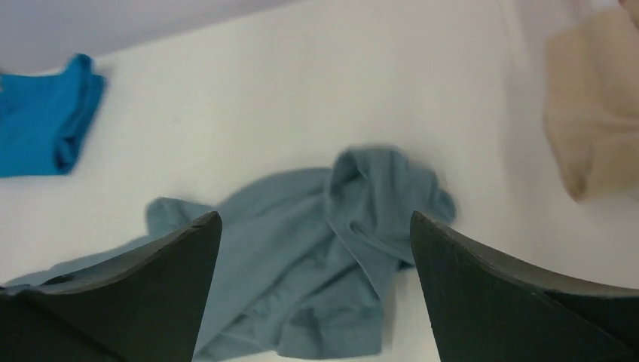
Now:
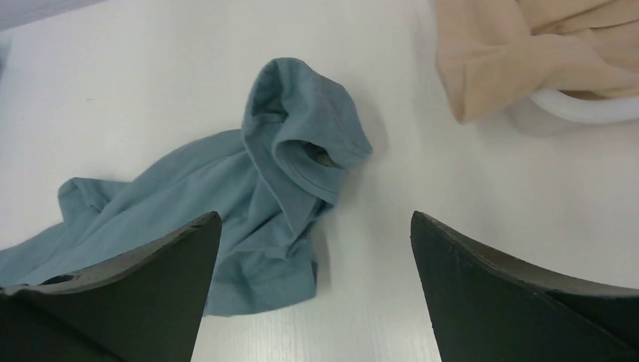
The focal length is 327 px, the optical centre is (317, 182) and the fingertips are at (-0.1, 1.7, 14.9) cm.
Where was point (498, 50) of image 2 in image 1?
[636, 128]
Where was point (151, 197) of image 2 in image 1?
[231, 226]
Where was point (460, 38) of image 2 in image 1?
[576, 101]
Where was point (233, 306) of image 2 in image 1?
[304, 350]
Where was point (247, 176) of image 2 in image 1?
[325, 220]
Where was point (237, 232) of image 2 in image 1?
[316, 278]
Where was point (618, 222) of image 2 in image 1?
out of view
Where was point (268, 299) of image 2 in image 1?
[336, 346]
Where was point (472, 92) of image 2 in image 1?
[597, 170]
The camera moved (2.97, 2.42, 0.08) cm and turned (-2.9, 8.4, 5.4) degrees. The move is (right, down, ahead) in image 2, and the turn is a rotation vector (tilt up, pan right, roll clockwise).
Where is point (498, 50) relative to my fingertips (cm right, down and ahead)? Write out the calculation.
Same point in image 1: (636, 128)
Lens distortion: small
Without the rotation = (636, 128) rotated by (2.9, -8.4, -5.4) degrees = (550, 94)
Disparity in x = 550 - 498 = 52 px
Pixels from centre = 550 - 317 = 233 px
Depth = (focal length × move right - pixels from centre × move ahead) / disparity = (327 × 2.97 - 233 × 0.08) / 52 = (971.19 - 18.64) / 52 = 952.55 / 52 = 18.3 cm
Right of the camera = (x - centre x) × depth / focal length = (498 - 317) × 18.3 / 327 = 10.1 cm
Down from the camera = (y - centre y) × depth / focal length = (50 - 182) × 18.3 / 327 = -7.4 cm
From the fingertips = (right, down, depth) - fingertips = (10.1, -7.4, 18.3) - (-0.1, 1.7, 14.9) = (10.2, -9.1, 3.4) cm
Between the fingers? no
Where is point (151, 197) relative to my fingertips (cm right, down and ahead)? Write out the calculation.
Same point in image 1: (231, 226)
Lens distortion: small
Without the rotation = (231, 226) rotated by (2.9, -8.4, -5.4) degrees = (182, 222)
Disparity in x = 182 - 151 = 31 px
Pixels from centre = 182 - 317 = -135 px
Depth = (focal length × move right - pixels from centre × move ahead) / disparity = (327 × 2.97 - (-135) × 0.08) / 31 = (971.19 - (-10.8)) / 31 = 981.99 / 31 = 31.7 cm
Right of the camera ≈ -16.3 cm
Down from the camera ≈ 1.4 cm
From the fingertips = (right, down, depth) - fingertips = (-16.3, 1.4, 31.7) - (-0.1, 1.7, 14.9) = (-16.2, -0.3, 16.8) cm
Between the fingers? no
